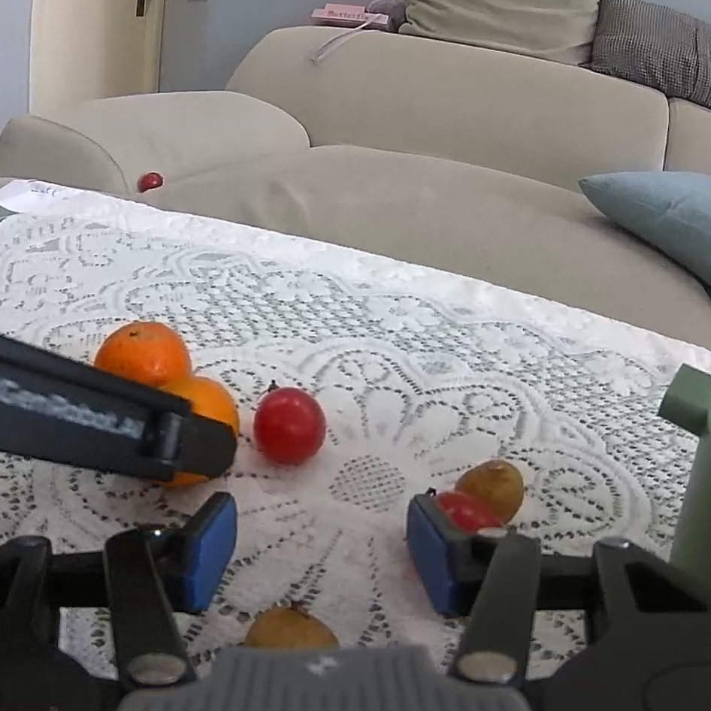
[request] If the arm reached for the image centre instead of the orange at (149,352), which way would it be off from the orange at (149,352), left or right?
A: left
B: right
[reply] B: right
[request] Looking from the camera, on which side of the orange at (149,352) would you find the red fruit at (291,424), right or left?
A: left
B: right
[reply] B: right
